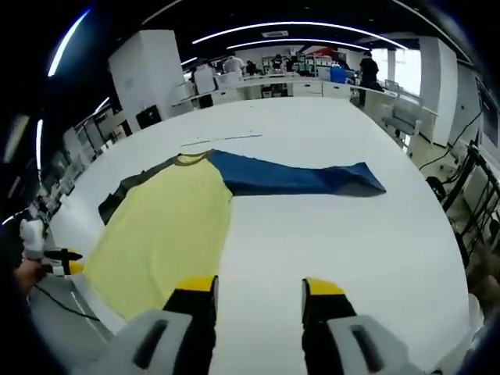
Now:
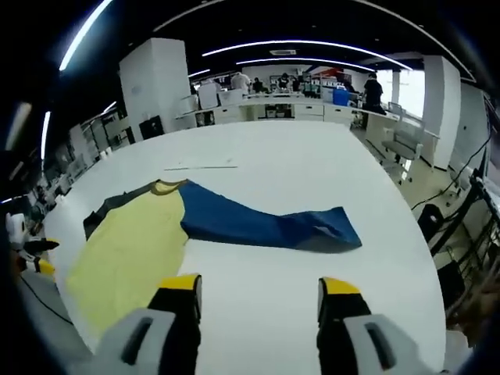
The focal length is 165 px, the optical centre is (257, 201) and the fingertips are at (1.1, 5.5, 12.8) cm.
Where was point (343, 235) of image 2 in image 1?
[371, 182]
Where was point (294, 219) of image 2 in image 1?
[328, 170]
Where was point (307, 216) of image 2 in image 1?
[337, 170]
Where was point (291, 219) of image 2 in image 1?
[326, 171]
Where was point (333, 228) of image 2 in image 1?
[362, 176]
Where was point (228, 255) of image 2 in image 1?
[278, 205]
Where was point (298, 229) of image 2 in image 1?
[334, 178]
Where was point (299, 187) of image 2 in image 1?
[322, 148]
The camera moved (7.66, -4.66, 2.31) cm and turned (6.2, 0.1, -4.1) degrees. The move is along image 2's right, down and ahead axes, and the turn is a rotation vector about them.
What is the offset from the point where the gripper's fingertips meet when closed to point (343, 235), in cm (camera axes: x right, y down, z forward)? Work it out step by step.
Match in image 1: (371, 182)
Lens distortion: too large to triangulate
Estimated depth ≈ 22.4 cm
Right of the camera ≈ 13.3 cm
Down from the camera ≈ 5.1 cm
From the fingertips = (right, down, depth) - fingertips = (13.3, 5.1, 22.4) - (1.1, 5.5, 12.8) = (12.2, -0.4, 9.6) cm
Between the fingers? no
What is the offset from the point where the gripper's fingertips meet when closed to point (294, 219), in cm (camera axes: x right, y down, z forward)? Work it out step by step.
Match in image 1: (328, 170)
Lens distortion: too large to triangulate
Estimated depth ≈ 25.8 cm
Right of the camera ≈ 6.1 cm
Down from the camera ≈ 2.8 cm
From the fingertips = (right, down, depth) - fingertips = (6.1, 2.8, 25.8) - (1.1, 5.5, 12.8) = (5.0, -2.7, 13.0) cm
Between the fingers? no
